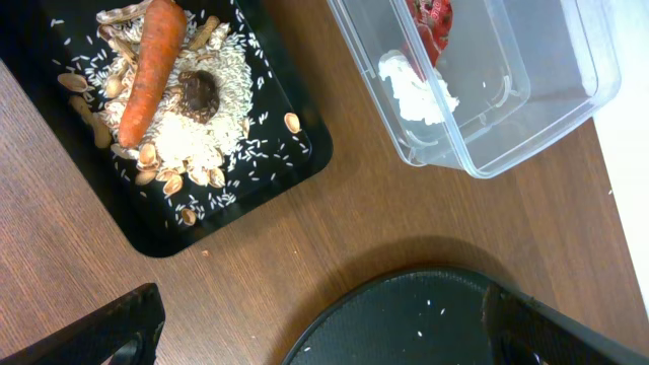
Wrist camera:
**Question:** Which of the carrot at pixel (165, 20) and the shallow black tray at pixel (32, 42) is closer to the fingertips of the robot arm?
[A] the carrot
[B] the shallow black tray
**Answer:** [A]

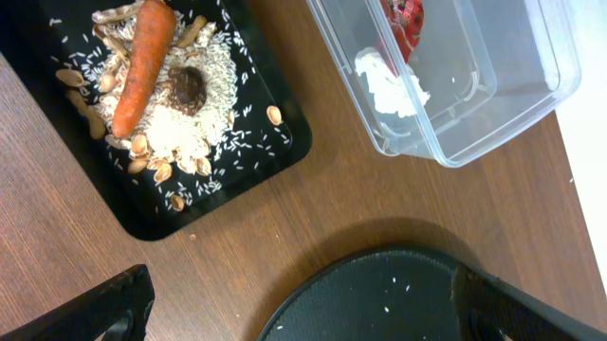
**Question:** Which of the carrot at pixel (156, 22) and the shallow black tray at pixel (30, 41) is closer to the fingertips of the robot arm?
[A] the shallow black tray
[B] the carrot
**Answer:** [B]

